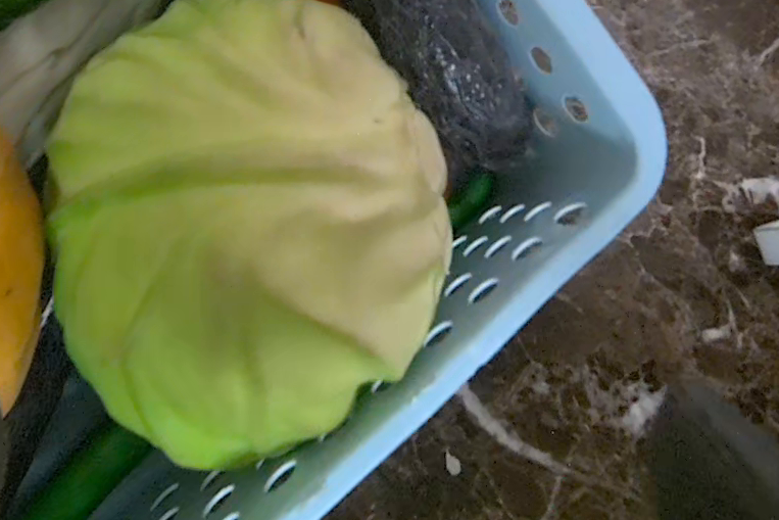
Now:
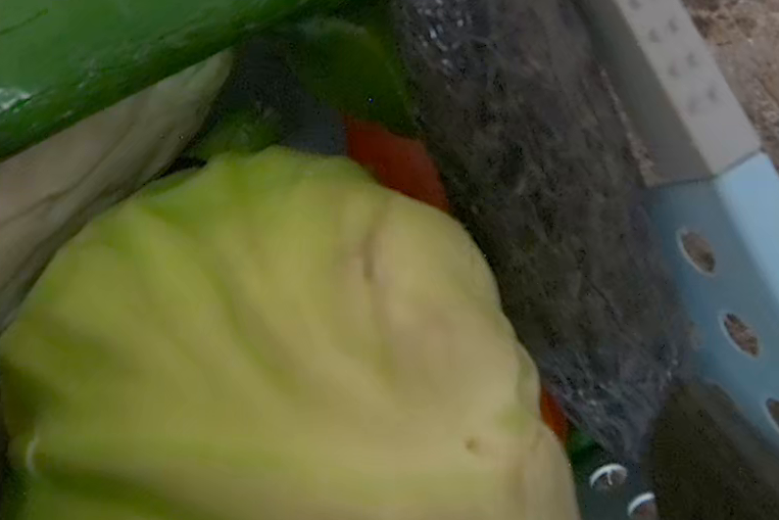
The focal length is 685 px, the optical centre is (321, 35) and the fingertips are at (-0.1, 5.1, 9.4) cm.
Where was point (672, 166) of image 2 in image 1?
out of view
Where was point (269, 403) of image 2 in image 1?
[254, 111]
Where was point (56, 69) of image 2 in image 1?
out of view
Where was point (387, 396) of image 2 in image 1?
[325, 98]
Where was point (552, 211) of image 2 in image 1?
out of view
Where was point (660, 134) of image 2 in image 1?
out of view
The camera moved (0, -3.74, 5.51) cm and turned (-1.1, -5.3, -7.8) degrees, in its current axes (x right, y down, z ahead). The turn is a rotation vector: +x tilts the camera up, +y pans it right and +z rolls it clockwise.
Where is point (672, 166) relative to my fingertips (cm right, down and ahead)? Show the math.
Match in image 1: out of view, so can't triangulate
Estimated depth ≈ 12.0 cm
Right of the camera ≈ 6.2 cm
Down from the camera ≈ 2.1 cm
Offset = (right, down, depth) − fingertips = (6.2, 2.1, 12.0) − (-0.1, 5.1, 9.4) = (6.3, -3.0, 2.6) cm
Is that point where the fingertips would close? no
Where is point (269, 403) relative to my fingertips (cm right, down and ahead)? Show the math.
Match in image 1: (254, 111)
Lens distortion: small
With the camera's turn undone = (254, 111) rotated by (1.1, 5.3, 7.8) degrees = (309, 92)
Parallax in y = 92 − 403 = -311 px
Pixels from centre = 92 − 35 = 57 px
Depth = (focal length × move down − pixels from centre × move ahead) ÷ parallax = (685 × (-3.74) − 57 × 5.51) ÷ (-311) = (-2561.9 − 314.07) ÷ (-311) = -2875.97 ÷ (-311) = 9.2 cm
Right of the camera ≈ -0.7 cm
Down from the camera ≈ 4.6 cm
Offset = (right, down, depth) − fingertips = (-0.7, 4.6, 9.2) − (-0.1, 5.1, 9.4) = (-0.6, -0.5, -0.2) cm
Is that point where the fingertips would close? yes
